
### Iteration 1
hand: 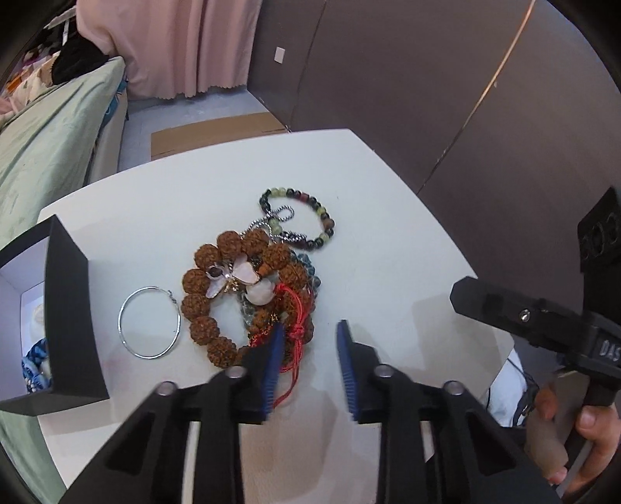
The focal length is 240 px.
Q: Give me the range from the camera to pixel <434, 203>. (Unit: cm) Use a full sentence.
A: Along the camera's viewing axis, pixel <434, 203> is 58.9 cm out.
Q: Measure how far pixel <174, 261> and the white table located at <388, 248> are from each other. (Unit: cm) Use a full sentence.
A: The estimated distance from the white table located at <388, 248> to pixel <174, 261> is 18.4 cm.
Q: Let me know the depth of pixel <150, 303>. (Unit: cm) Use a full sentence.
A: From where the picture was taken, pixel <150, 303> is about 13.9 cm away.

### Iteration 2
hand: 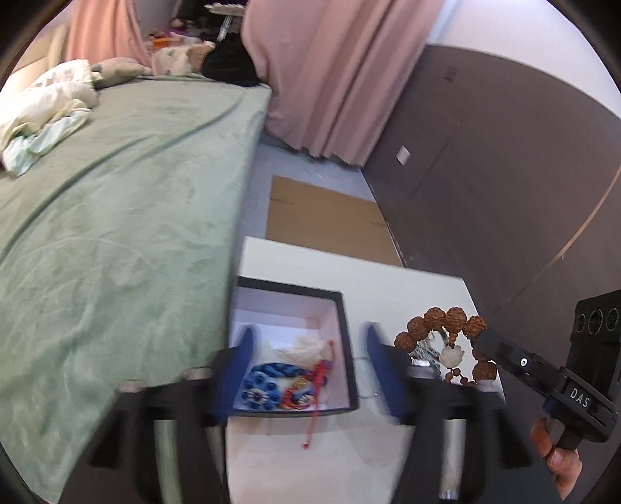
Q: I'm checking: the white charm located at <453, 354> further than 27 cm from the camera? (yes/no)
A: No.
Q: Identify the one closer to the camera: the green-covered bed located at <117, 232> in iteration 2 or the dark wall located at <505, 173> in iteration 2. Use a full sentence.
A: Of the green-covered bed located at <117, 232> in iteration 2 and the dark wall located at <505, 173> in iteration 2, the lower depth value goes to the green-covered bed.
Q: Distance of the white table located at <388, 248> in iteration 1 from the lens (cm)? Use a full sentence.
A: The picture puts the white table located at <388, 248> in iteration 1 at a depth of 21.4 cm.
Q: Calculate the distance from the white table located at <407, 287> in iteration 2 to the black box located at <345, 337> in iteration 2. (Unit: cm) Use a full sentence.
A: Taking depth into account, the white table located at <407, 287> in iteration 2 and the black box located at <345, 337> in iteration 2 are 20.5 cm apart.
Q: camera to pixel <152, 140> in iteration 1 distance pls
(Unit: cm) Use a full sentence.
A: The camera depth at pixel <152, 140> in iteration 1 is 86.9 cm.
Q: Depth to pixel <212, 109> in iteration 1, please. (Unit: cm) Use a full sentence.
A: The camera sees pixel <212, 109> in iteration 1 at a depth of 109.2 cm.
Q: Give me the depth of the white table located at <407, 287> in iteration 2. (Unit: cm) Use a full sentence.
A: The distance between the lens and the white table located at <407, 287> in iteration 2 is 37.2 cm.
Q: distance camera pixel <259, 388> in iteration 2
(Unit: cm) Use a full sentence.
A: The distance between the lens and pixel <259, 388> in iteration 2 is 18.5 cm.
